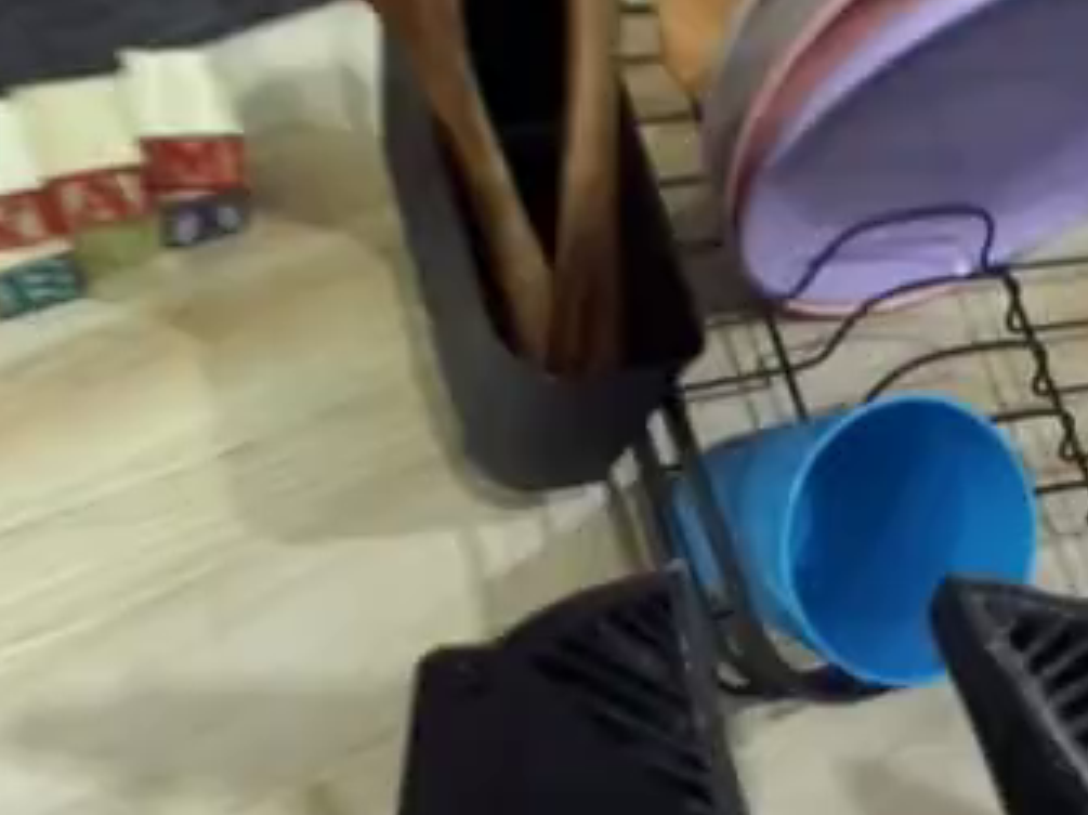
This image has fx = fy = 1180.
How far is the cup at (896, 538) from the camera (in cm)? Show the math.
Real size ≈ 8.1 cm
Endpoints: (752, 587), (1029, 495)
Size in pixels = √((1029 - 752)² + (587 - 495)²) = 292 px
Depth = focal length × real size / size in pixels = 1180 × 8.1 / 292 = 32.7 cm
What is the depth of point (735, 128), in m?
0.366
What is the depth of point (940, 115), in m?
0.392
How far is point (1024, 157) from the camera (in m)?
0.427
